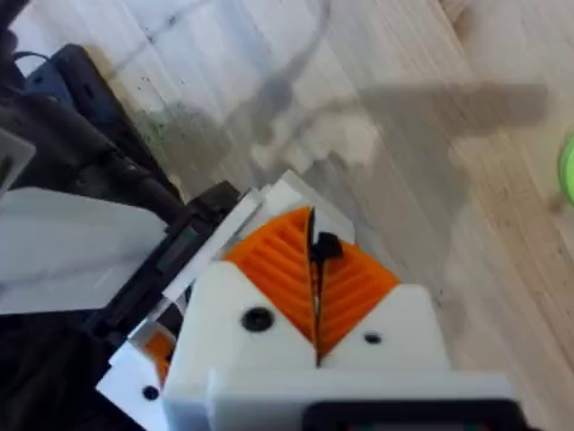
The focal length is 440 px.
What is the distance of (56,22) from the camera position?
16.44 inches

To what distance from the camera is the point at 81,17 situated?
0.411 meters

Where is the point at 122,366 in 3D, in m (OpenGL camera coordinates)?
(-0.096, -0.089, -0.263)

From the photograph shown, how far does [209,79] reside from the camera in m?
0.399

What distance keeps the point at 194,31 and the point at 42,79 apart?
156 mm

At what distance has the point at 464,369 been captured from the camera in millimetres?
410

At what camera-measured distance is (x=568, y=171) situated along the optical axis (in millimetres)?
335

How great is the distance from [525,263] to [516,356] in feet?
0.299

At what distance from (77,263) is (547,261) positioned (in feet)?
1.195

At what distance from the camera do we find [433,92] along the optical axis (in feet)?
1.181

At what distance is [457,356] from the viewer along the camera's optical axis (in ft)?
1.346

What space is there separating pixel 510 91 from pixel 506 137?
0.121 ft

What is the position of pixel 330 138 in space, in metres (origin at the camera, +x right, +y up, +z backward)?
(0.039, 0.069, -0.388)

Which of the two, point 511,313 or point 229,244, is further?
point 511,313

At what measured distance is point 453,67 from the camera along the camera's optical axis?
35.2 centimetres

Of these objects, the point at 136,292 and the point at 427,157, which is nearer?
the point at 136,292

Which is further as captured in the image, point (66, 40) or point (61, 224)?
point (66, 40)
